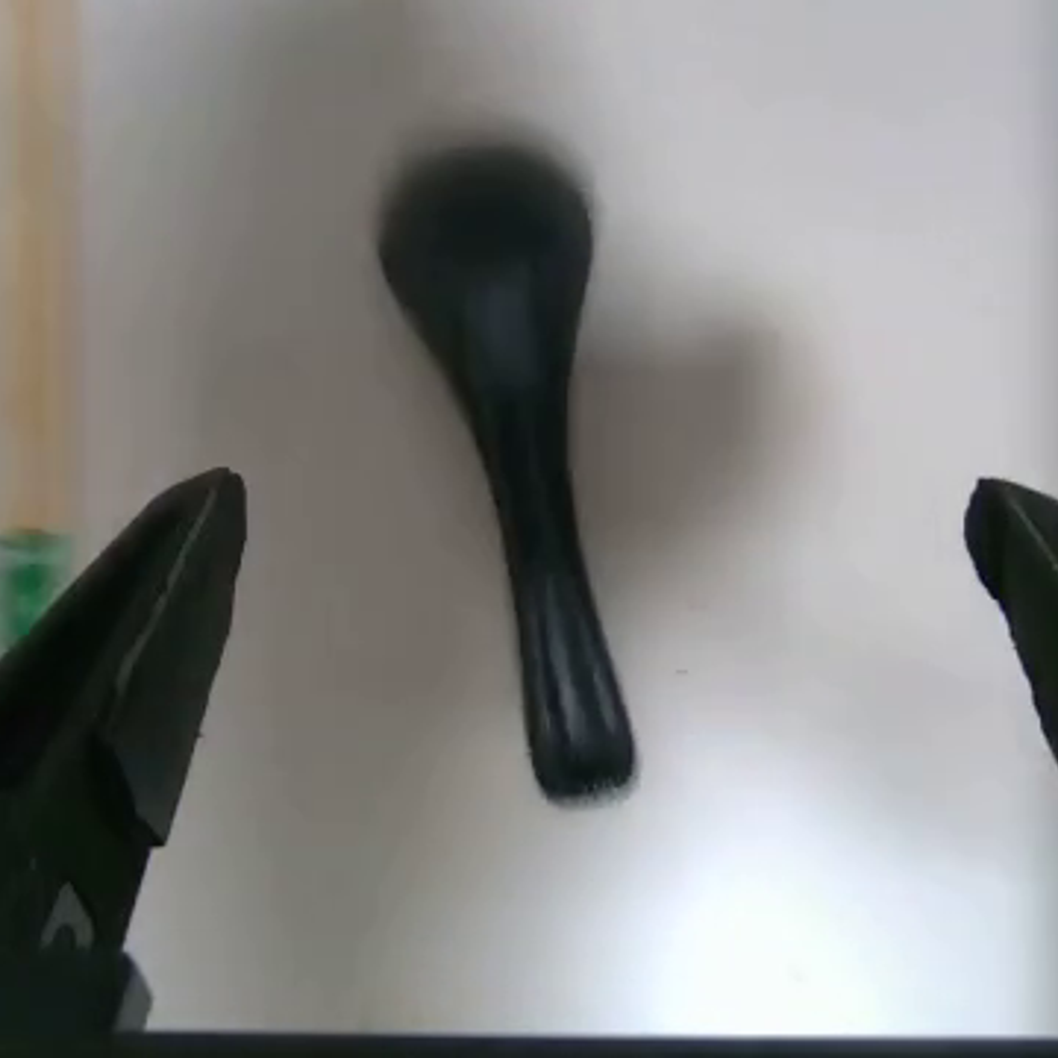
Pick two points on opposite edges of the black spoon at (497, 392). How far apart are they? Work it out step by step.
True span ≈ 13.8 cm
Edge pixels: (478, 144), (526, 741)
Apparent span = √((526 - 478)² + (741 - 144)²) = 599 px
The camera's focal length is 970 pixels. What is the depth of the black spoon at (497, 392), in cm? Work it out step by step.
Distance from the camera = focal length × true span / apparent span = 970 × 13.8 / 599 = 22.3 cm
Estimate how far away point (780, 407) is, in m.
0.227
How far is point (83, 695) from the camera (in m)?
0.088
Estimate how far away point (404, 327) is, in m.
0.224
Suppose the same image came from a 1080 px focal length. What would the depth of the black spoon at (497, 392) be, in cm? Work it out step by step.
Distance from the camera = focal length × true span / apparent span = 1080 × 13.8 / 599 = 24.9 cm
